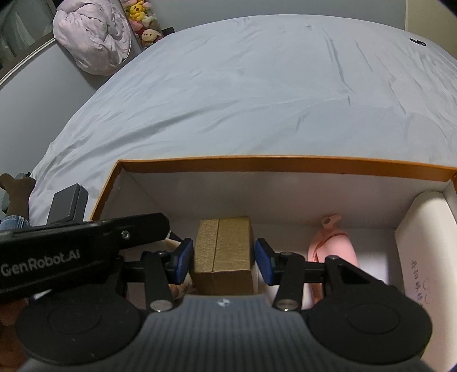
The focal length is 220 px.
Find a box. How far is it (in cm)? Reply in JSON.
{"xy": [224, 243], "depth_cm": 11.1}
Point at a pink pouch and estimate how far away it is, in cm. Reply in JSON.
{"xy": [330, 240], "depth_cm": 15.8}
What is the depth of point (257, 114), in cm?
30.7
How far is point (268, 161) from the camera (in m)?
0.125
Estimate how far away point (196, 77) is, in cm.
42.8
